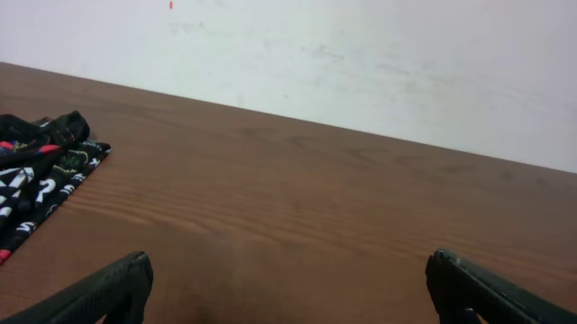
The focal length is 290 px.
### Is point (561, 292) or point (257, 37) the nearer one?
Point (561, 292).

### Is point (59, 207) or the white wall at (361, 62) the nearer one?
Point (59, 207).

### Is point (74, 171) or point (251, 129) the nearer one?
Point (74, 171).

### Is point (489, 155) or point (259, 133) the nearer one?
Point (259, 133).

### Find the distance between point (257, 37) and the white wall at (361, 62). Answer in mm.
202 mm.

